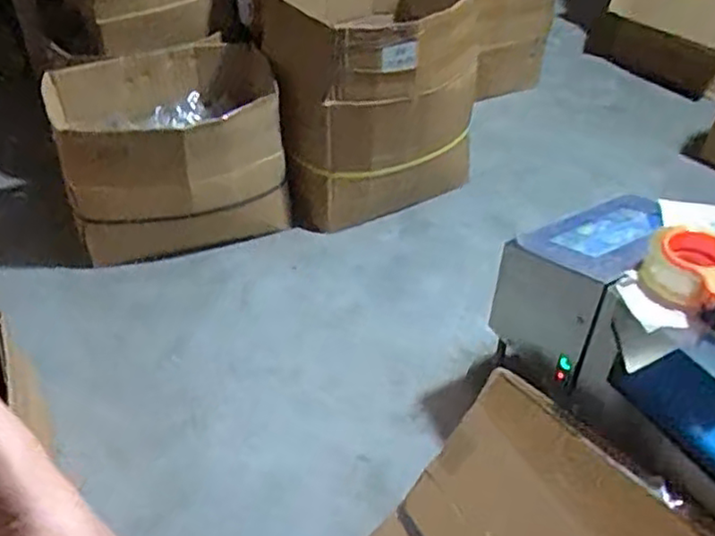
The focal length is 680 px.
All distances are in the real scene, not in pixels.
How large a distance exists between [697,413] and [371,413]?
513 millimetres

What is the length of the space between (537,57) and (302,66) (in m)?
0.687

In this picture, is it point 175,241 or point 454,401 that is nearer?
point 454,401

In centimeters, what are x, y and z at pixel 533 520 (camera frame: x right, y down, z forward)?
(16.3, 23.3, 64.5)

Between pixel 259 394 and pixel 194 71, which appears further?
pixel 194 71

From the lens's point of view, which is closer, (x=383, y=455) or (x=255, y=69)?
(x=383, y=455)

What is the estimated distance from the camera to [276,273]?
1415 mm

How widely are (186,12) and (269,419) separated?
87.7 cm

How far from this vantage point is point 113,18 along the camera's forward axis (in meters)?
1.389

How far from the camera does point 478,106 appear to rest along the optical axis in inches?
66.06

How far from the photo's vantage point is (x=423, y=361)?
4.113 ft

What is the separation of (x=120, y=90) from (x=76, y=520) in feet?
4.277

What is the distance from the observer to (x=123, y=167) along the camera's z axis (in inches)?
51.13

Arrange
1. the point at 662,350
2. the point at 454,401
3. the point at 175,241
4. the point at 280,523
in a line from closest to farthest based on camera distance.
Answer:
the point at 662,350, the point at 280,523, the point at 454,401, the point at 175,241

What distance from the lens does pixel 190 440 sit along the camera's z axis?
1122 mm

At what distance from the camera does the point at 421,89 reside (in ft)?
4.195

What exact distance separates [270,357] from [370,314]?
0.217 m

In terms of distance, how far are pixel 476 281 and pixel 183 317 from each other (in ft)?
1.923

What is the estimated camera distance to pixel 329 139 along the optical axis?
137.2 cm

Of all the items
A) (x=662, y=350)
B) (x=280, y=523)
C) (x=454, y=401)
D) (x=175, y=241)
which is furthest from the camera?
(x=175, y=241)

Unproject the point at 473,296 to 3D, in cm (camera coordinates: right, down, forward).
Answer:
(22.6, 5.5, 134.7)

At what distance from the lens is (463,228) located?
4.719ft

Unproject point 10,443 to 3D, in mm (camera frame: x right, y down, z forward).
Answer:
(-185, 94, 358)
